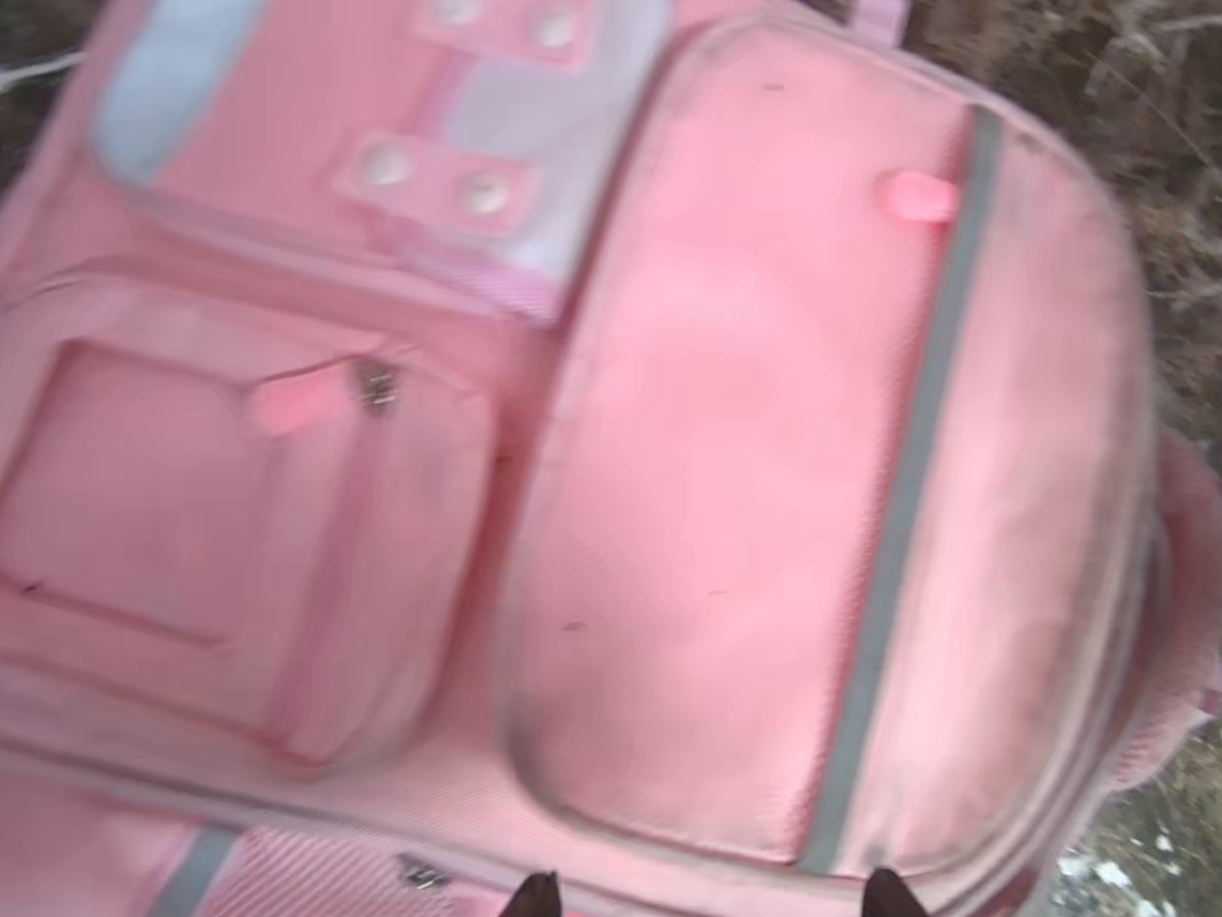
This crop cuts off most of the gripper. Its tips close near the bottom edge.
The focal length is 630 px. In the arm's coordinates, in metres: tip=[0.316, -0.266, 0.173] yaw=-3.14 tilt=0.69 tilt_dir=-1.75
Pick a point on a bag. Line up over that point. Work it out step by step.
Bag: at (520, 462)
Going straight down, the gripper lands at: (662, 823)
Error right in the image ≈ -0.039 m
Error up in the image ≈ 0.087 m
Image right, in the arm's axes = (cos(yaw), sin(yaw)) = (cos(-3.14), sin(-3.14)) = (-1.000, -0.002)
Image up, in the arm's axes = (-sin(yaw), cos(yaw)) = (0.002, -1.000)
Move = error right × image right + error up × image up = -0.039 × (-1.000, -0.002) + 0.087 × (0.002, -1.000) = (0.039, -0.087) m
Target = tip + move = (0.316, -0.266) + (0.039, -0.087) = (0.355, -0.353) m
Length of the move = √(0.039² + (-0.087)²) = 0.095 m
Lined up before the move (within 0.02 m)? 0.095 ≥ 0.02, so no
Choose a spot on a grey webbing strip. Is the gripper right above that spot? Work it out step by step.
Grey webbing strip: at (983, 145)
Going straight down, the gripper lands at: (662, 823)
Error right in the image ≈ 0.093 m
Error up in the image ≈ 0.178 m
Image right, in the arm's axes = (cos(yaw), sin(yaw)) = (cos(-3.14), sin(-3.14)) = (-1.000, -0.002)
Image up, in the arm's axes = (-sin(yaw), cos(yaw)) = (0.002, -1.000)
Move = error right × image right + error up × image up = 0.093 × (-1.000, -0.002) + 0.178 × (0.002, -1.000) = (-0.093, -0.178) m
Target = tip + move = (0.316, -0.266) + (-0.093, -0.178) = (0.223, -0.444) m
Length of the move = √((-0.093)² + (-0.178)²) = 0.201 m
Lined up (within 0.02 m)? 0.201 ≥ 0.02, so no
